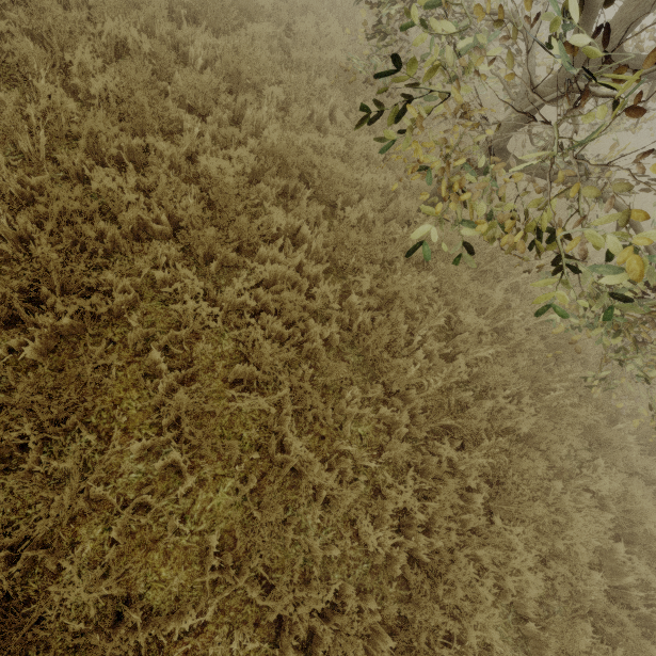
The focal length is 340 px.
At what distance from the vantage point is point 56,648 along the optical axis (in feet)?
8.40

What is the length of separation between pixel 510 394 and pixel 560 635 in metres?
2.77

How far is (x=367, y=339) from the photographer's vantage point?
14.5ft

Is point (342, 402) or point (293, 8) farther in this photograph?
point (293, 8)

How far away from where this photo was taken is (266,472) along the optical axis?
3.62m

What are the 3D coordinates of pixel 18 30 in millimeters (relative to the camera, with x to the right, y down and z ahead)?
(-4215, -4058, 4640)

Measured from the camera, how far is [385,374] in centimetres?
446

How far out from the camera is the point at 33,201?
3913 millimetres

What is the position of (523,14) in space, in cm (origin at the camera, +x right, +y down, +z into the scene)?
(269, -432, 465)

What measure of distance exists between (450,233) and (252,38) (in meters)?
5.83

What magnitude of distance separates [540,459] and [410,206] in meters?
4.28

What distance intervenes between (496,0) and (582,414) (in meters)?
6.39

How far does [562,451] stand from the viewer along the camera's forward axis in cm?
494

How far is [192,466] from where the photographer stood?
134 inches

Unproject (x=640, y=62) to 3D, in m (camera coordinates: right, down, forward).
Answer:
(3.39, -2.88, 3.66)

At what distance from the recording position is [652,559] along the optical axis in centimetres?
476

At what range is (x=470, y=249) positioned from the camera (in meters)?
2.28

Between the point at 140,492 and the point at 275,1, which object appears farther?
the point at 275,1

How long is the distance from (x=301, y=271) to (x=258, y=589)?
364 centimetres

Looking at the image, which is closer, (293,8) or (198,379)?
(198,379)

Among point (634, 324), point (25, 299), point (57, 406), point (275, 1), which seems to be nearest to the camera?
point (57, 406)

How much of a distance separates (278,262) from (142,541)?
10.9 feet

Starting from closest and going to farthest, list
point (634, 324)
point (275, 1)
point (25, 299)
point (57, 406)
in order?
point (57, 406) → point (25, 299) → point (634, 324) → point (275, 1)
